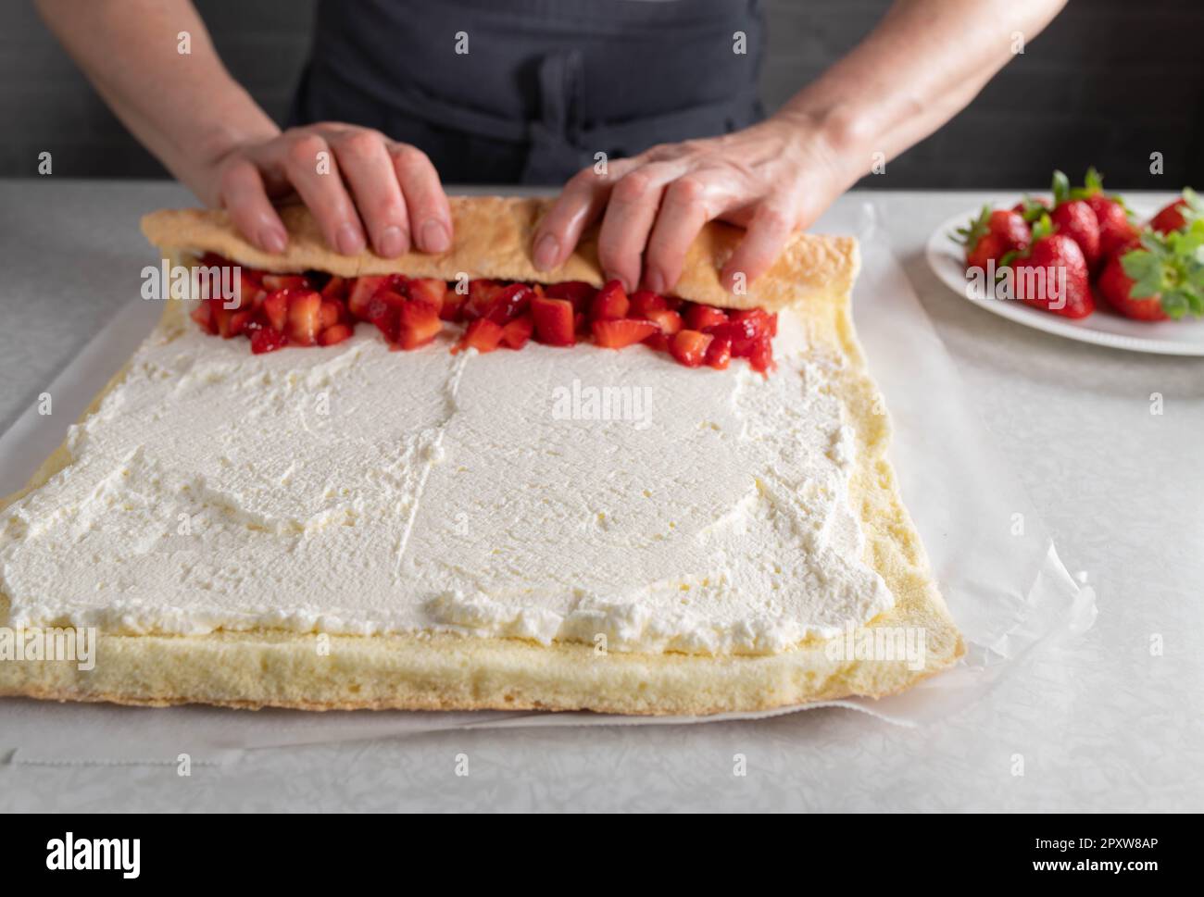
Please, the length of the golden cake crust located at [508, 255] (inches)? 14.4 in
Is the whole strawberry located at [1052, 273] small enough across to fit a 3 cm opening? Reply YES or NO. NO
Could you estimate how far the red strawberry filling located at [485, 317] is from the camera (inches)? 34.6 in
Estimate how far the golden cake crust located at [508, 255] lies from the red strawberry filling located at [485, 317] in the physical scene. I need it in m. 0.036 m
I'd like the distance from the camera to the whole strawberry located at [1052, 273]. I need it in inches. 36.6 in
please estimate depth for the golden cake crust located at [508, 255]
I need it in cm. 88.7 cm
